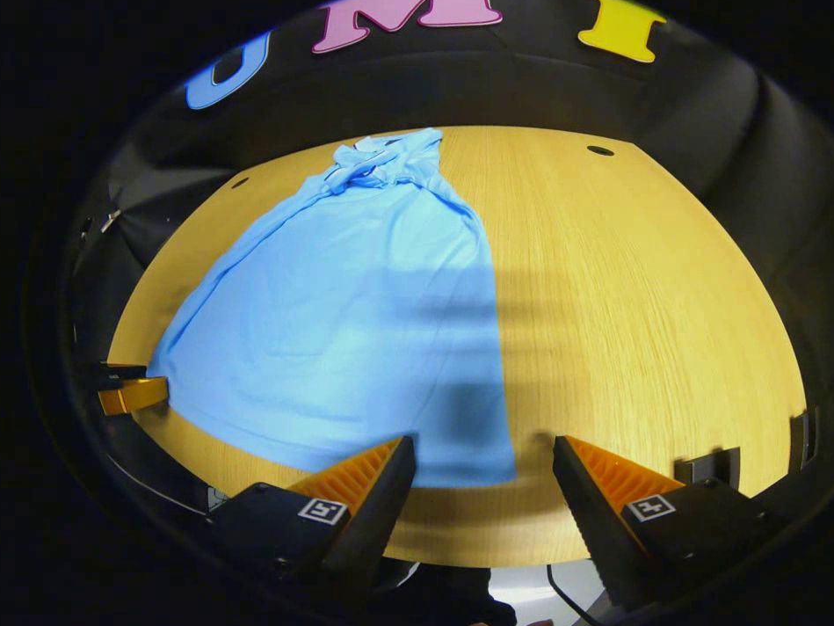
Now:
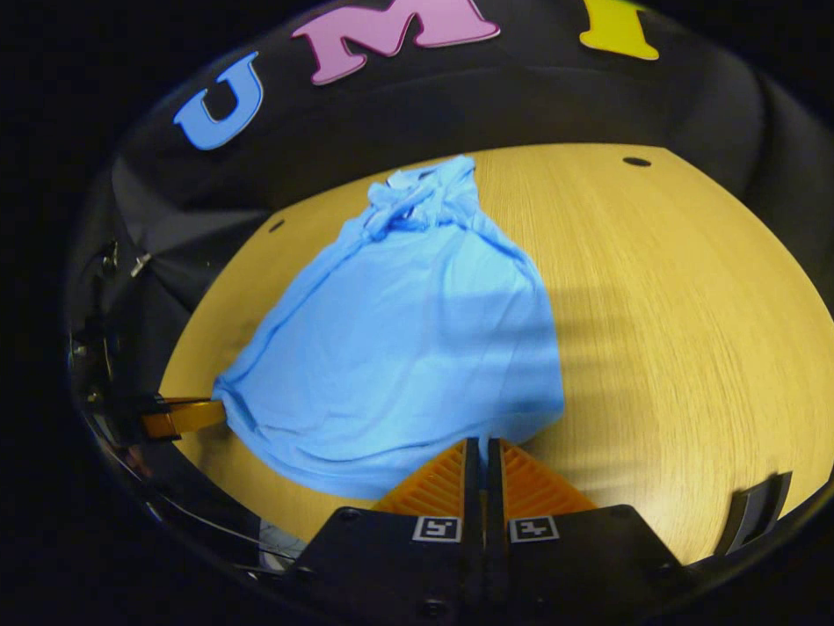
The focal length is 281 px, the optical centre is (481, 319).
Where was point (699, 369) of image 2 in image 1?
[636, 331]
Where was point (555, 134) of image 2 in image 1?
[528, 118]
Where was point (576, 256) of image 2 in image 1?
[523, 221]
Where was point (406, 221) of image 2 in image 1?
[366, 178]
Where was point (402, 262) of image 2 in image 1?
[355, 213]
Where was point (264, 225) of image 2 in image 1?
[229, 182]
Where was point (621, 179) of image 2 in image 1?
[582, 164]
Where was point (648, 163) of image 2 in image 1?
[611, 153]
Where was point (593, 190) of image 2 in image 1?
[551, 169]
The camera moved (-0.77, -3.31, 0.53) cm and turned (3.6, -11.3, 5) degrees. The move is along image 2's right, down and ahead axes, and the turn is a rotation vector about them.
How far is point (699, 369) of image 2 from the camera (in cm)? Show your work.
Same point in image 1: (636, 331)
Lens distortion: too large to triangulate
Depth by eye ≈ 16.3 cm
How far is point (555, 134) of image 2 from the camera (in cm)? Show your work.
Same point in image 1: (528, 118)
Lens distortion: too large to triangulate
Depth by eye ≈ 46.9 cm
